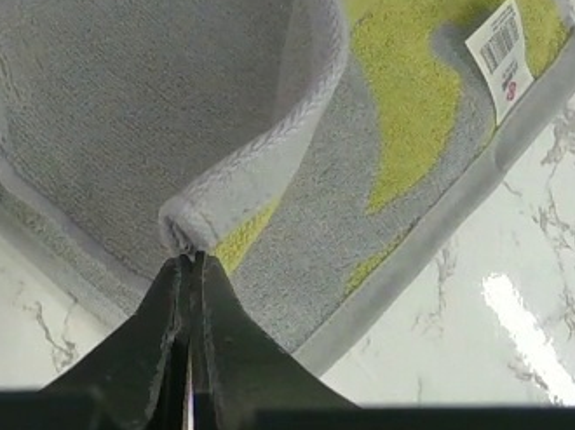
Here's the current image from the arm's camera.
Query: Estimate the camera's range to the surface at x=28, y=328.
Result: 22.1 cm
Query: How far off is the surface at x=145, y=101 from whoever took this picture?
Result: 22.9 cm
Query: So how far is the surface at x=28, y=328 from the surface at x=121, y=25?
Result: 10.7 cm
Query: If I drew a straight line from the surface at x=86, y=105 to the surface at x=236, y=77, how long would it be?
Result: 5.5 cm
Query: What's the range from the camera to the surface at x=86, y=105?
Result: 22.0 cm
Query: Let me know the depth of the surface at x=46, y=155.
Result: 21.4 cm
